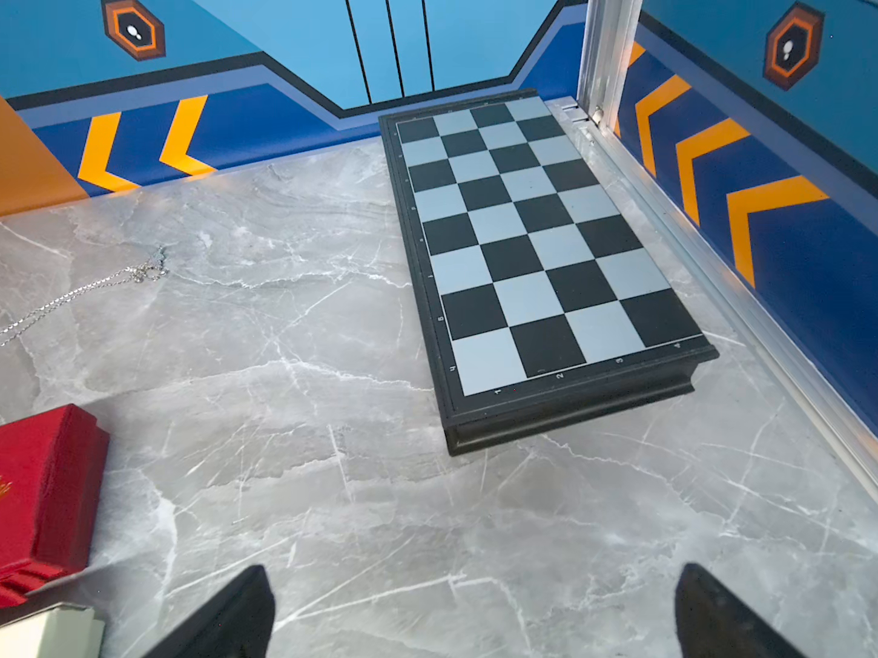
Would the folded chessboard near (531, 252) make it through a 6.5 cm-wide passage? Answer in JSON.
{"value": false}
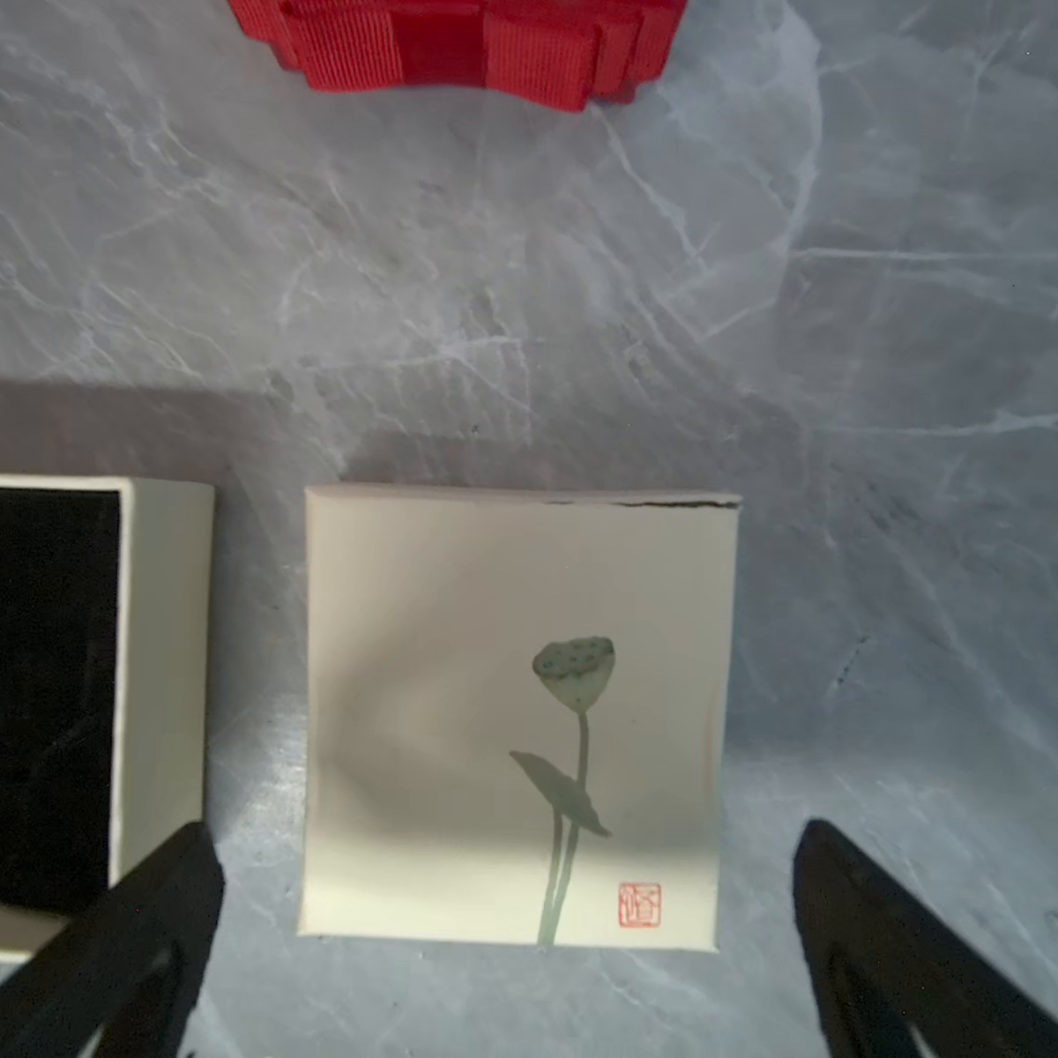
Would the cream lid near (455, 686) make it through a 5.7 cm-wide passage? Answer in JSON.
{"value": false}
